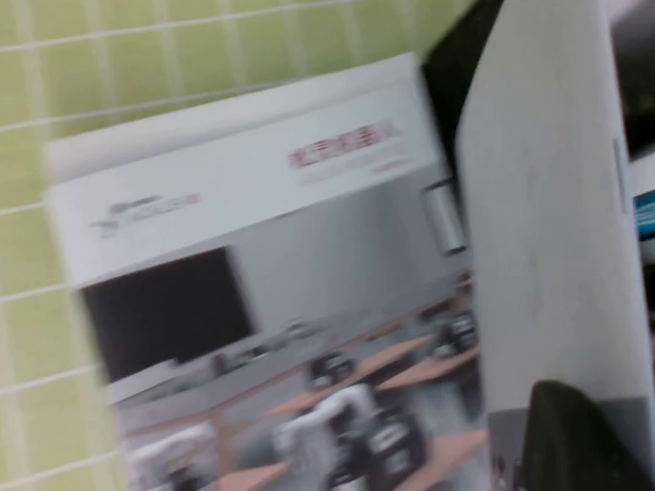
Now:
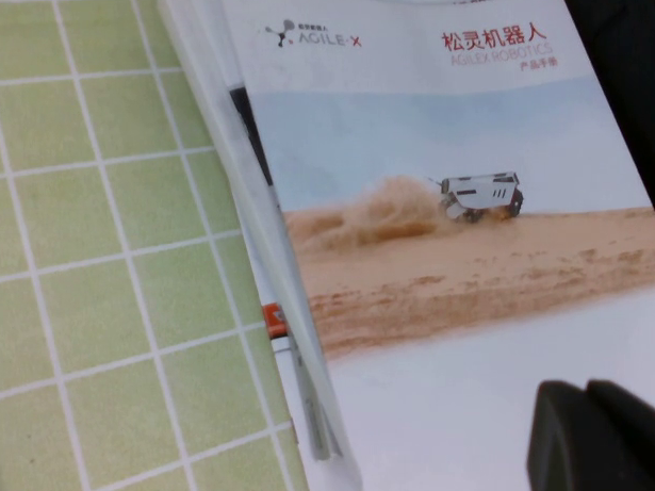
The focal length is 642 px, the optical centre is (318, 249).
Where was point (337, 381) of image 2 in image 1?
out of view
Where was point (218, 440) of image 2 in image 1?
out of view
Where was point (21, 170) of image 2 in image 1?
out of view
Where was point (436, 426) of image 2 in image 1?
out of view
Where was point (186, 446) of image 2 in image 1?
out of view
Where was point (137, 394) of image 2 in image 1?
out of view
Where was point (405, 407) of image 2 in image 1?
out of view
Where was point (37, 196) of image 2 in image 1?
out of view
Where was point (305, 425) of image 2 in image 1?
out of view
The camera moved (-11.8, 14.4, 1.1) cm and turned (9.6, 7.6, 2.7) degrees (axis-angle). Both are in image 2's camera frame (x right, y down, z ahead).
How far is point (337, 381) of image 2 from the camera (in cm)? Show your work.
Same point in image 1: out of view, so can't triangulate
Depth ≈ 26.2 cm
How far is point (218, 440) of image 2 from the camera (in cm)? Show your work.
Same point in image 1: out of view, so can't triangulate
Depth ≈ 27.9 cm
